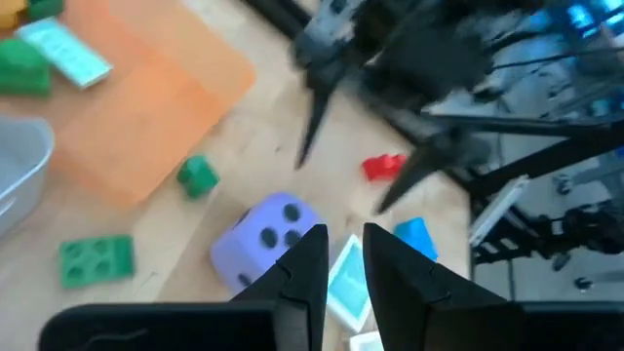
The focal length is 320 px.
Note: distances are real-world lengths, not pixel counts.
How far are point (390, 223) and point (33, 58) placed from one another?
0.427m

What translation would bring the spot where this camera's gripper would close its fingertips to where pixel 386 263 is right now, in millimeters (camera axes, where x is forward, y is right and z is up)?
(-31, 8, -2)

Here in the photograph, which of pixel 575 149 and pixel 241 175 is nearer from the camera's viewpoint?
pixel 241 175

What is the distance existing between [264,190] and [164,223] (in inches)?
4.45

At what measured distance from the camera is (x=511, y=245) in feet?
2.275

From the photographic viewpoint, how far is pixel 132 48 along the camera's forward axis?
0.334m

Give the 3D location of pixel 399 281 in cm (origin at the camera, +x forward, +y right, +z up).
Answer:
(7.1, 1.9, -2.3)

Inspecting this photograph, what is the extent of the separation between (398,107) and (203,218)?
20.8cm

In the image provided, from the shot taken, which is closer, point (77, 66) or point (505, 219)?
point (77, 66)

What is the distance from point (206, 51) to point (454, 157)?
0.275 metres

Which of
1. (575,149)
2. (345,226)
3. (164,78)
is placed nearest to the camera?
(164,78)

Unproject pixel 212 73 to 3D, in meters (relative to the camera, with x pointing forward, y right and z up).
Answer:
(0.359, -0.117, 0.120)

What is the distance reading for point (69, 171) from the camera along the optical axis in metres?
0.259

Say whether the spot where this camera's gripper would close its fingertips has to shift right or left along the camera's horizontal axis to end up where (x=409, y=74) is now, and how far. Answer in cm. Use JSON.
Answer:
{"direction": "right", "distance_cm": 5.3}

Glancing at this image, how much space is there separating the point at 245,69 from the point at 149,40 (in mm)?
114

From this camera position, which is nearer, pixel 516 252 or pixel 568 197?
pixel 516 252

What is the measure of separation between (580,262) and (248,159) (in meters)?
3.807

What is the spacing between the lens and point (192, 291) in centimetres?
27.8

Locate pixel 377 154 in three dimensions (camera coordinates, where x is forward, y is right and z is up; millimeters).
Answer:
(507, 102, 39)

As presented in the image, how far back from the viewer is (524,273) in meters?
2.414

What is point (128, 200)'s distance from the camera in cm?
27.6

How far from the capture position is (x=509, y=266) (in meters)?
2.350

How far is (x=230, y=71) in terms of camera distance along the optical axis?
1.146 feet

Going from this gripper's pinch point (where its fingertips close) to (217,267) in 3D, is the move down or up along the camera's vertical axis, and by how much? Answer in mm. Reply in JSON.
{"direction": "down", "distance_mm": 61}

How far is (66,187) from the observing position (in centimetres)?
25.4

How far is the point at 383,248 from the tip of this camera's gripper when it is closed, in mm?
27

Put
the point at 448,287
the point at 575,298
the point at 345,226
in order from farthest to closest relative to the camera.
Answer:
the point at 575,298 > the point at 345,226 > the point at 448,287
